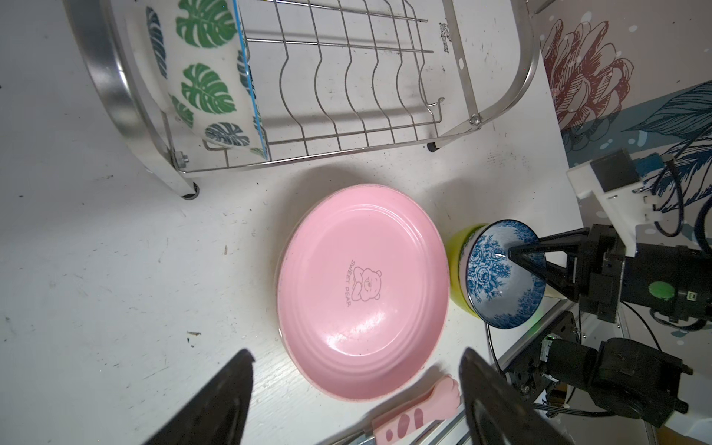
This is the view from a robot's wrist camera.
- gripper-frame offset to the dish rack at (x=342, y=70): 11 millimeters to the left, 100 millimeters up, 291 millimeters forward
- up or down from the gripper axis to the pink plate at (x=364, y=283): down
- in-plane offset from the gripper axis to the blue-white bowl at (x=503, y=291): 192 millimeters to the right, 135 millimeters down
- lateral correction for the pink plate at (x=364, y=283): right
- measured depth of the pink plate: 275 millimeters
